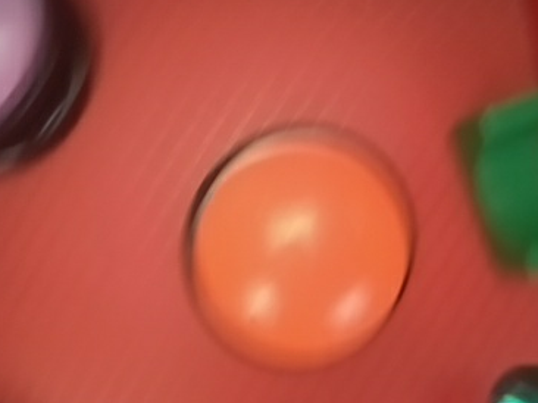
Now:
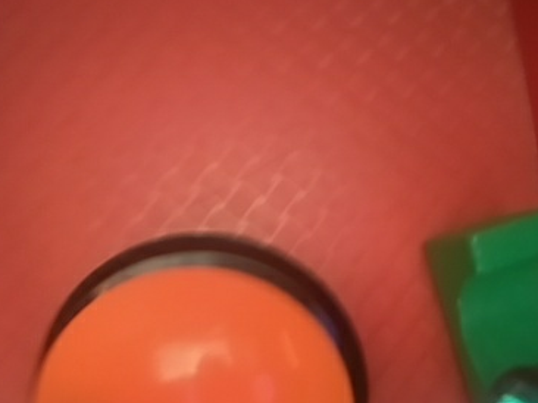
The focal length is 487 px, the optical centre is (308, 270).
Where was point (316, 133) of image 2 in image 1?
[373, 45]
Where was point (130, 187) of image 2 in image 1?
[243, 91]
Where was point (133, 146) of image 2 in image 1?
[243, 62]
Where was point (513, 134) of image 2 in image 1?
[519, 38]
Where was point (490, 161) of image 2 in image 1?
[502, 59]
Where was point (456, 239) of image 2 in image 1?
[476, 112]
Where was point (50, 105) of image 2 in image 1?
[184, 35]
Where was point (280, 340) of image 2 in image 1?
[361, 180]
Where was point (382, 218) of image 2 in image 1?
[423, 106]
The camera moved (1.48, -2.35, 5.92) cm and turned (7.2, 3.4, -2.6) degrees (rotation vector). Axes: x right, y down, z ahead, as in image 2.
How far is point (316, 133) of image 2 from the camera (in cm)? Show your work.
Same point in image 1: (373, 45)
Lens distortion: small
Corrected for the turn = (373, 45) rotated by (-7.2, -3.4, 2.6) degrees = (350, 119)
Shift in x = 350 − 316 = 34 px
Pixels from centre = 350 − 308 = 42 px
Depth = (focal length × move right − pixels from centre × move ahead) / shift = (487 × 1.48 − 42 × 5.92) / 34 = (720.76 − 248.64) / 34 = 472.12 / 34 = 13.9 cm
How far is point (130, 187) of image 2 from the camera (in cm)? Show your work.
Same point in image 1: (243, 91)
Lens distortion: small
Corrected for the turn = (243, 91) rotated by (-7.2, -3.4, 2.6) degrees = (223, 153)
Shift in x = 223 − 130 = 93 px
Pixels from centre = 223 − 308 = -85 px
Depth = (focal length × move right − pixels from centre × move ahead) / shift = (487 × 1.48 − (-85) × 5.92) / 93 = (720.76 − (-503.2)) / 93 = 1223.96 / 93 = 13.2 cm
